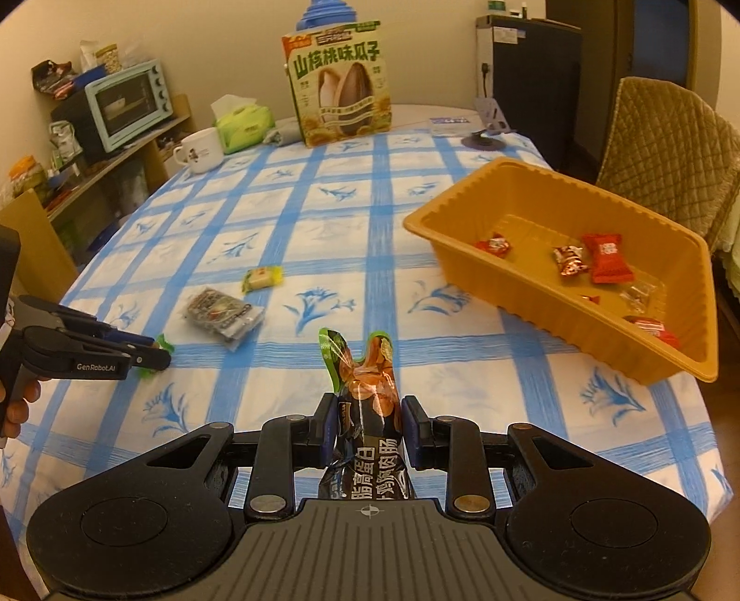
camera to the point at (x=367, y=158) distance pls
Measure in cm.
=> 56 cm
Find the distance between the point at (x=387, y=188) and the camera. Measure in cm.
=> 47 cm
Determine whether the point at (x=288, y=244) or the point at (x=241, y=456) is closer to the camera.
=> the point at (x=241, y=456)
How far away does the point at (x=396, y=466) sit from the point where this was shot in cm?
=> 11 cm
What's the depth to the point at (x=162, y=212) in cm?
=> 53 cm
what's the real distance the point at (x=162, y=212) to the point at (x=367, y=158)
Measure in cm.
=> 38 cm
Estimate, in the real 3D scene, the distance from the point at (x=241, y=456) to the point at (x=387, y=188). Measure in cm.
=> 44 cm
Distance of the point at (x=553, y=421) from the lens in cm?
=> 21 cm
